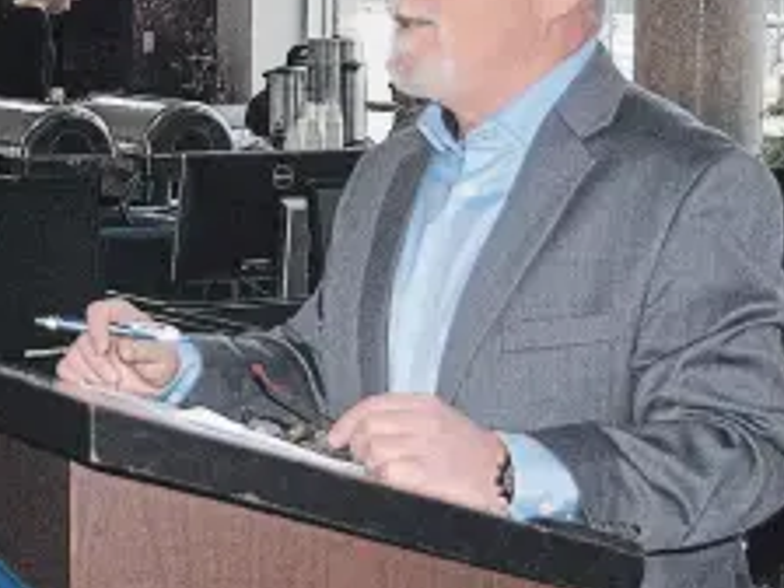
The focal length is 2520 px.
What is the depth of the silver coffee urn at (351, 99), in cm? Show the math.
Opposite edges: (350, 37), (354, 146)
True span ≈ 37.9 cm
Span in the image = sqrt((354 - 350)^2 + (146 - 37)^2) = 109 px
Distance from the camera = focal length * true span / span in the image = 2520 * 37.9 / 109 = 876.2 cm
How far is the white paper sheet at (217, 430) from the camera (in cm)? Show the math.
Opposite edges: (58, 383), (365, 470)
True span ≈ 18.0 cm
Span in the image = sqrt((365 - 58)^2 + (470 - 383)^2) = 319 px
Distance from the camera = focal length * true span / span in the image = 2520 * 18.0 / 319 = 142.2 cm
